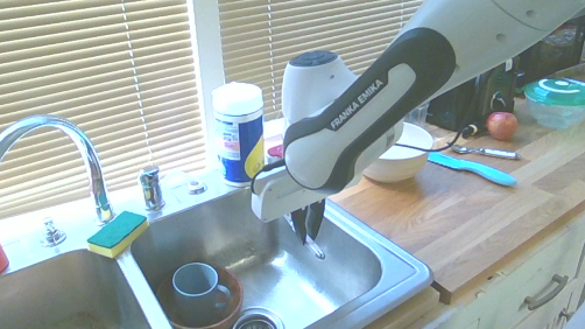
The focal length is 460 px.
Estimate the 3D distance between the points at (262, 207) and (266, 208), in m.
0.007
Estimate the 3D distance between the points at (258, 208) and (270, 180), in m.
0.054
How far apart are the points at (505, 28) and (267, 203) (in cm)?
41.3
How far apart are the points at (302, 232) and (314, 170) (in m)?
0.286
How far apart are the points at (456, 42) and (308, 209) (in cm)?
41.8
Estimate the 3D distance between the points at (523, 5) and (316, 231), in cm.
51.6
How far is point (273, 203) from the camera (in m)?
0.706
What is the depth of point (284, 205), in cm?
72.0
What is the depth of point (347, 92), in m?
0.491
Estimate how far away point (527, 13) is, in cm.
40.1
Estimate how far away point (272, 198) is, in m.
0.700
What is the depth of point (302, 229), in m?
0.780
